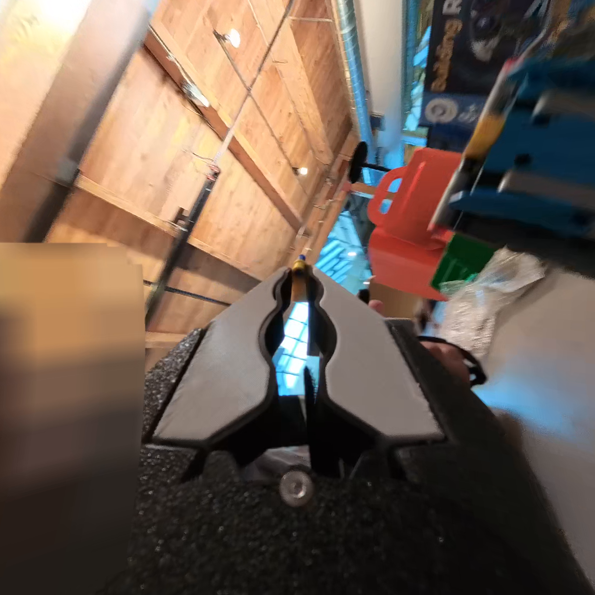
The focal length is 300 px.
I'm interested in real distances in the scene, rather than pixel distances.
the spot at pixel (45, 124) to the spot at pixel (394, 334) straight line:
219 centimeters
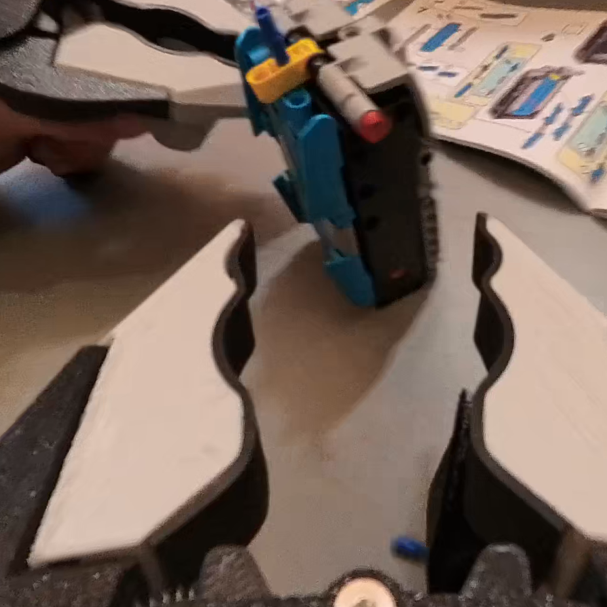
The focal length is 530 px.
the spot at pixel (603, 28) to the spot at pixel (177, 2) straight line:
23 centimeters
